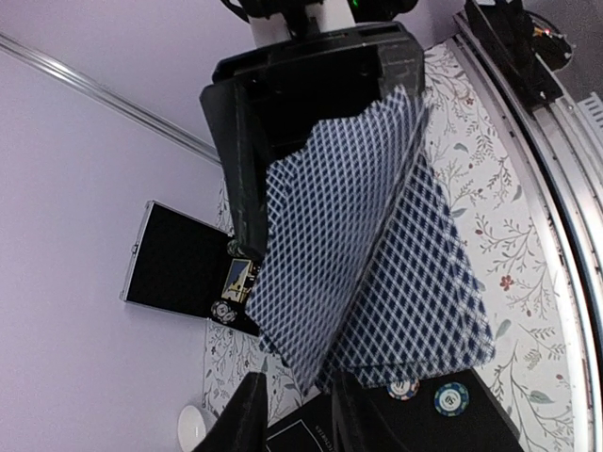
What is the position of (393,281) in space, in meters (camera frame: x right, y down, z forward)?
(0.026, 0.016, 0.085)

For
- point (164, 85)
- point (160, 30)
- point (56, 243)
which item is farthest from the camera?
point (164, 85)

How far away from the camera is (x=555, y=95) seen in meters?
0.34

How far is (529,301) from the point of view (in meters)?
0.31

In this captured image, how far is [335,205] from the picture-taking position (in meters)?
0.10

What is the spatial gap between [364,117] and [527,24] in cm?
40.8

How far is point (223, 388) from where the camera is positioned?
0.61 m

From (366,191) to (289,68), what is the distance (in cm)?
7.4

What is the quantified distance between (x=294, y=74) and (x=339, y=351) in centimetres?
11.6

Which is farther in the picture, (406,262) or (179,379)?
(179,379)

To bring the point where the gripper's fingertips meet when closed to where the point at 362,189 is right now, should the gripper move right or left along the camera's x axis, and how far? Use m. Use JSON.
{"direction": "right", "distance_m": 0.019}

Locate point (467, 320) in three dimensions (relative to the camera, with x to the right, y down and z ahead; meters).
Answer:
(0.040, 0.023, 0.067)

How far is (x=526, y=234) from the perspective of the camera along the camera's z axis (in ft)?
1.10

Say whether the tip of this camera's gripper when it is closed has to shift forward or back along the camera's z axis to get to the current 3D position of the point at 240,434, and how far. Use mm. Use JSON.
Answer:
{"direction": "back", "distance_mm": 34}

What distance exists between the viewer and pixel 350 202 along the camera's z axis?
0.328 ft

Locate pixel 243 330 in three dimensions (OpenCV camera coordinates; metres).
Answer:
(-0.107, 0.209, 0.593)

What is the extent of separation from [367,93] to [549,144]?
1.230 ft

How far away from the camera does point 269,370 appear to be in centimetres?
54.4

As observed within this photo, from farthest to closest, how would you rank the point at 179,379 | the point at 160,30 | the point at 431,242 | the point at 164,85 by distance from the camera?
the point at 164,85 → the point at 179,379 → the point at 160,30 → the point at 431,242

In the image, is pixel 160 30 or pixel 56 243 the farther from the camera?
pixel 160 30

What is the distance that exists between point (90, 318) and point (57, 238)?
0.18 metres

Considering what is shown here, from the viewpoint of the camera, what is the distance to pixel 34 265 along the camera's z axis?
470 mm

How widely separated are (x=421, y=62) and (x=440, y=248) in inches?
3.17

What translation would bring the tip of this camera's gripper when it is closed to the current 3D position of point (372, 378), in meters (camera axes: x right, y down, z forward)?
(0.021, -0.006, -0.009)

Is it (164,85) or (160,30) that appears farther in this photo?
(164,85)

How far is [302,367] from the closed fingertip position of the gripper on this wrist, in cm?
0.6

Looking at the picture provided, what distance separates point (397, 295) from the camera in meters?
0.08
